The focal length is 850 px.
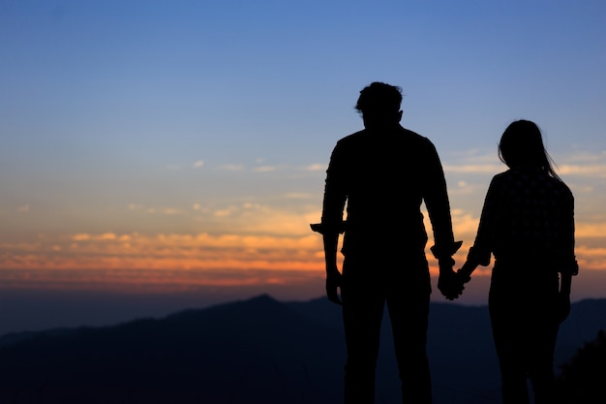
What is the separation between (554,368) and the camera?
688 cm

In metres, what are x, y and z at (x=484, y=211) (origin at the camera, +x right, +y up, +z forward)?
(1.50, -0.08, 7.00)

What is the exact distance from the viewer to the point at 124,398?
12.2 metres

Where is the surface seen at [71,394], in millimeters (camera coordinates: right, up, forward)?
(-3390, -2817, 12375)

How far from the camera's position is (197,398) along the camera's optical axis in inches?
472

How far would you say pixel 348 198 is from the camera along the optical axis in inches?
273

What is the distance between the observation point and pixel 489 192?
698 centimetres

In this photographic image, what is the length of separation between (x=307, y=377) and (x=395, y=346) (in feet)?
13.3

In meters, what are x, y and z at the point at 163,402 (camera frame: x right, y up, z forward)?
(-1.75, -2.51, 10.61)

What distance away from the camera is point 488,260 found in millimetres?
6992

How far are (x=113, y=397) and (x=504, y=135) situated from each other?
26.3 ft

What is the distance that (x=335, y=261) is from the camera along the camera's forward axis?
7.02 m

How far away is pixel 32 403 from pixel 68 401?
218 centimetres

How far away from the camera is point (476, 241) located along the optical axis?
7.01 metres

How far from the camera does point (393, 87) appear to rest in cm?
691
